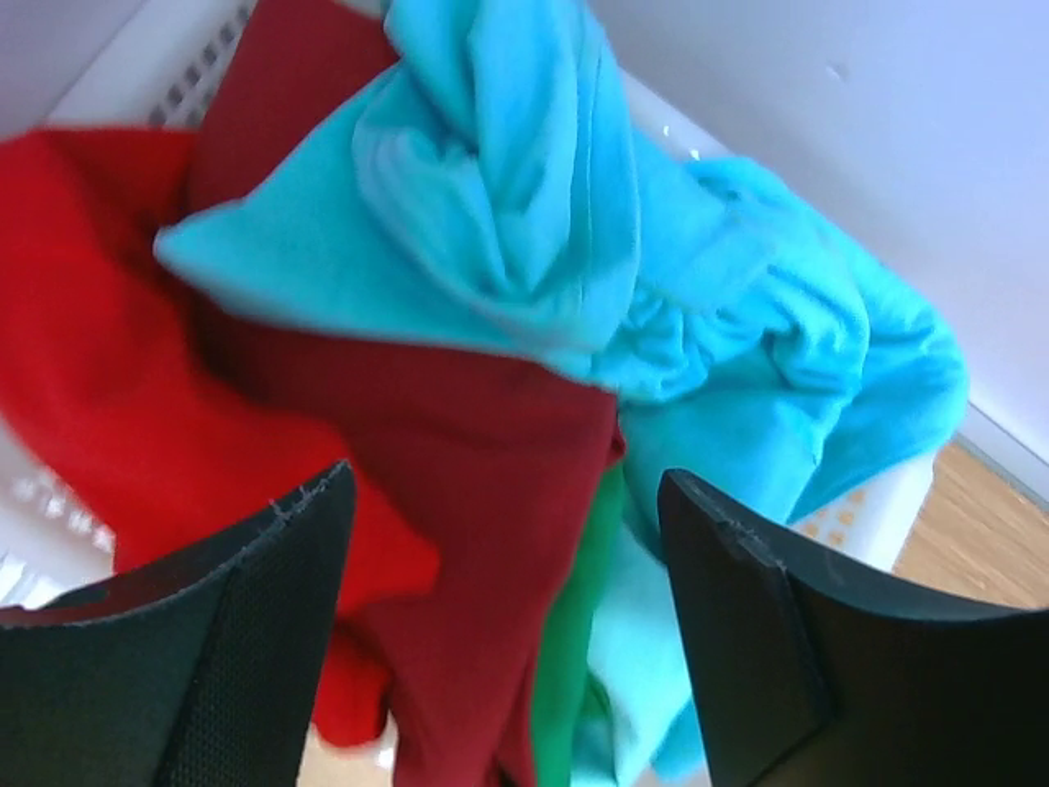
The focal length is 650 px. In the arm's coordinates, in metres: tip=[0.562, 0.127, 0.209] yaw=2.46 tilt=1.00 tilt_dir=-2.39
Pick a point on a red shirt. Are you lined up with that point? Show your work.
Red shirt: at (443, 476)
Spot straight below the gripper: (480, 474)
Offset right in the picture ~ -0.011 m
Offset up in the picture ~ -0.001 m
Picture right, in the arm's axes = (cos(yaw), sin(yaw)) = (cos(2.46), sin(2.46)) = (-0.777, 0.630)
Picture up, in the arm's axes = (-sin(yaw), cos(yaw)) = (-0.630, -0.777)
Move = offset right * picture right + offset up * picture up = -0.011 * (-0.777, 0.630) + (-0.001) * (-0.630, -0.777) = (0.009, -0.006) m
Goal = tip + move = (0.562, 0.127) + (0.009, -0.006) = (0.571, 0.121) m
Distance to move = sqrt(0.009**2 + (-0.006)**2) = 0.011 m
Lined up (within 0.02 m)? 0.011 < 0.02, so yes
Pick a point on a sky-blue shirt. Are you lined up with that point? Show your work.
Sky-blue shirt: at (526, 215)
Spot straight below the gripper: (480, 474)
Offset right in the picture ~ 0.010 m
Offset up in the picture ~ 0.074 m
Picture right, in the arm's axes = (cos(yaw), sin(yaw)) = (cos(2.46), sin(2.46)) = (-0.777, 0.630)
Picture up, in the arm's axes = (-sin(yaw), cos(yaw)) = (-0.630, -0.777)
Move = offset right * picture right + offset up * picture up = 0.010 * (-0.777, 0.630) + 0.074 * (-0.630, -0.777) = (-0.054, -0.051) m
Goal = tip + move = (0.562, 0.127) + (-0.054, -0.051) = (0.508, 0.076) m
Distance to move = sqrt((-0.054)**2 + (-0.051)**2) = 0.074 m
Lined up (within 0.02 m)? 0.074 >= 0.02, so no
